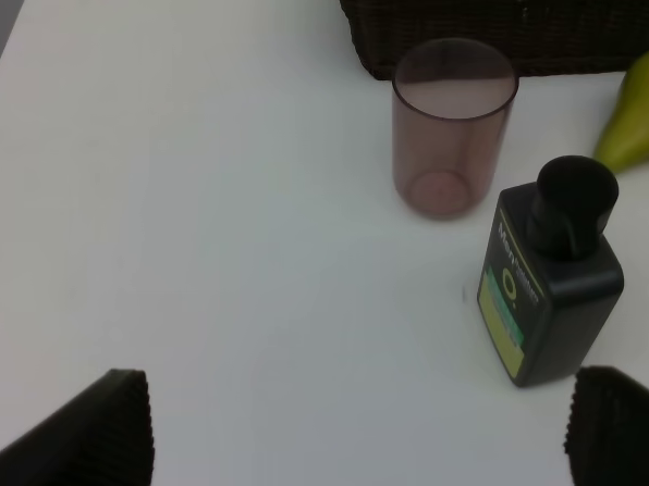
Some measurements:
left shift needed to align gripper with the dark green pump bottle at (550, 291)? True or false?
false
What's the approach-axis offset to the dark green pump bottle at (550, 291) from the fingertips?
5.3 in
